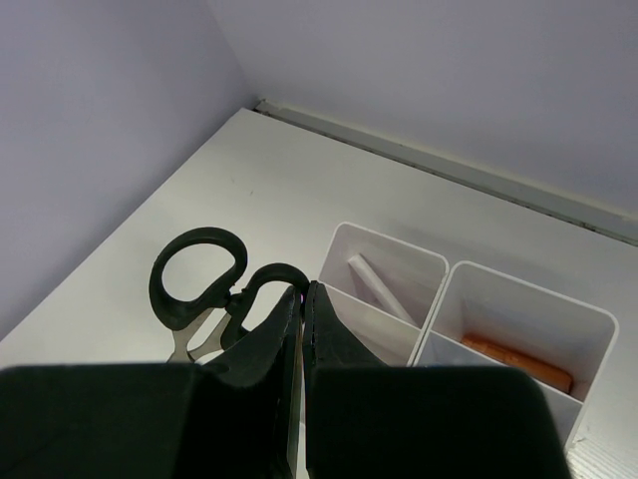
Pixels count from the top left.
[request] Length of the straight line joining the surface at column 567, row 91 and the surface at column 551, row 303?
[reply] Approx. 205mm
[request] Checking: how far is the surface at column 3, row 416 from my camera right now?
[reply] Approx. 31mm
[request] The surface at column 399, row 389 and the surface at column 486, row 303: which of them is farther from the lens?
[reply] The surface at column 486, row 303
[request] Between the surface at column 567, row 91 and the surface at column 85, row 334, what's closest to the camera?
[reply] The surface at column 567, row 91
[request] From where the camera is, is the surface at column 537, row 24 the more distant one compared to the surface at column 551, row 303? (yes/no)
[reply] Yes
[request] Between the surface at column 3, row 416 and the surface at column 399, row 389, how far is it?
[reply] Approx. 32mm
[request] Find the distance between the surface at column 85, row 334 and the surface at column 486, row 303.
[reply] Approx. 511mm
